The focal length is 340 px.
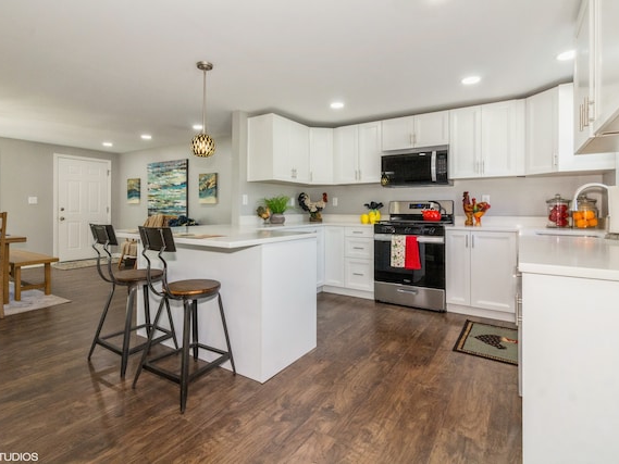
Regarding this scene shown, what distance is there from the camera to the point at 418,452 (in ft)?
4.98

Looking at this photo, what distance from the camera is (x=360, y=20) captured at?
209 cm

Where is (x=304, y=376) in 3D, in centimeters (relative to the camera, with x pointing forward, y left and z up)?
(219, 4, -93)

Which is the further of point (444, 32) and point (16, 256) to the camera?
point (16, 256)

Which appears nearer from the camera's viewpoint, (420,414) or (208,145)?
(420,414)

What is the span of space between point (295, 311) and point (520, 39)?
241 centimetres

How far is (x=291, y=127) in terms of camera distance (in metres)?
4.08

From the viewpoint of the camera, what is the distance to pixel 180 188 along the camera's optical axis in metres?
6.07

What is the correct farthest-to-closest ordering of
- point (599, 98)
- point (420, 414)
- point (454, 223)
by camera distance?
point (454, 223) > point (420, 414) > point (599, 98)

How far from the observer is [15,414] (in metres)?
1.71

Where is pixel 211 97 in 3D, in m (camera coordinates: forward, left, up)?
(3.45, 1.01, 1.38)

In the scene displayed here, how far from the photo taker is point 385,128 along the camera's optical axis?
4.12m

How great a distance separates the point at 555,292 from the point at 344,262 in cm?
313

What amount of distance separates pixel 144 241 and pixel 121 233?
0.36 m

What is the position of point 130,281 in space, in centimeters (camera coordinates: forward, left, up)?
(214, 116, -32)

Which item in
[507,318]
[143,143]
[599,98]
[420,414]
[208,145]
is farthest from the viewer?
[143,143]

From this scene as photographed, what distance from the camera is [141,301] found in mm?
2793

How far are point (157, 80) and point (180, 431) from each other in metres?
2.84

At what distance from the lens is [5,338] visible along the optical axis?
2.68m

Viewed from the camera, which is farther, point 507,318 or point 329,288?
point 329,288

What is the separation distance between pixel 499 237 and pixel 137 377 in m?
3.24

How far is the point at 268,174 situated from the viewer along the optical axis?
3.83 meters

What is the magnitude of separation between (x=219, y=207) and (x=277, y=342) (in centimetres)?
387
